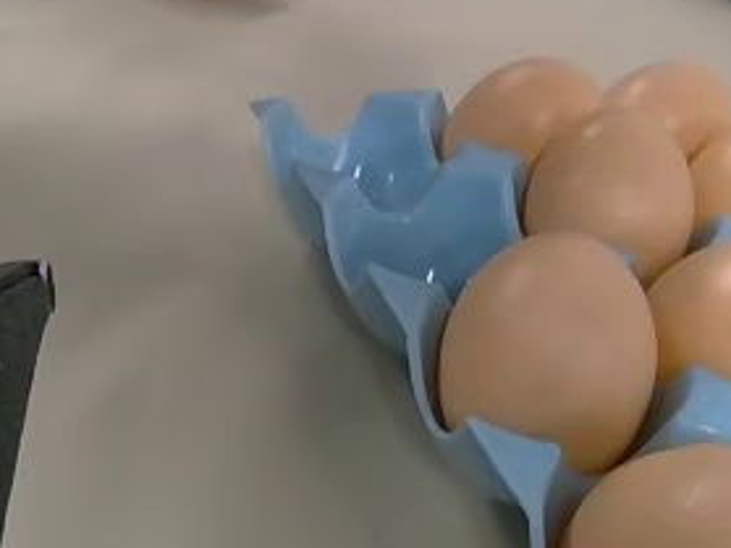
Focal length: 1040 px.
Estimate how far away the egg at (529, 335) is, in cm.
20.4
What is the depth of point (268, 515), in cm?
20.1
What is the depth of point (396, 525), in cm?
20.5
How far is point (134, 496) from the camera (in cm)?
20.0
